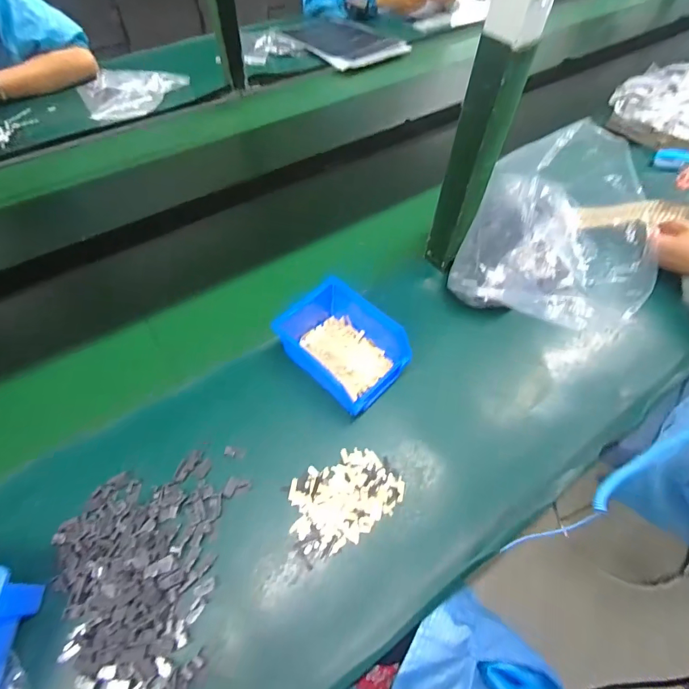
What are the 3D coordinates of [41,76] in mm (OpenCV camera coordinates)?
(-667, -590, 883)

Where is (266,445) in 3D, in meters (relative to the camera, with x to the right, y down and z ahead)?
(-0.090, 0.116, 0.461)

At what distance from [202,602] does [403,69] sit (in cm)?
118.3

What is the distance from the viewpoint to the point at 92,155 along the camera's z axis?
35.10 inches

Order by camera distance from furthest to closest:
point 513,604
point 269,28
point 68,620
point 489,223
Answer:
1. point 513,604
2. point 269,28
3. point 489,223
4. point 68,620

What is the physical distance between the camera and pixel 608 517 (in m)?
1.088

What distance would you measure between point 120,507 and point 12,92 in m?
0.974

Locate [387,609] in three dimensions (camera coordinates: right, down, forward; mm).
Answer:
(42, 257, 389)

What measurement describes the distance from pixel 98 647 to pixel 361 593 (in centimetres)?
24.1

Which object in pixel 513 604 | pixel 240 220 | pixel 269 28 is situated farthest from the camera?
pixel 513 604

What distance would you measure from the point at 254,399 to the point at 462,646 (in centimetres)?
36.0

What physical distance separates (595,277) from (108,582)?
0.616 meters

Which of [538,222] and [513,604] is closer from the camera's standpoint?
[538,222]

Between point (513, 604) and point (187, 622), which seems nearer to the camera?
point (187, 622)

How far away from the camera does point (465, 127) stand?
0.445 metres

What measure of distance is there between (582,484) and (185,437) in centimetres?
106.2

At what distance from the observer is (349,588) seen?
39.9 centimetres

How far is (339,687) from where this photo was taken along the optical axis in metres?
0.360

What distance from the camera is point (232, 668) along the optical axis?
1.179ft

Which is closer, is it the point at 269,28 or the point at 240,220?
the point at 240,220

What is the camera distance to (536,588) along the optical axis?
118.8 cm

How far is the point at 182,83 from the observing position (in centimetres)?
90.5

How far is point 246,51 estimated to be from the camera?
101.1cm
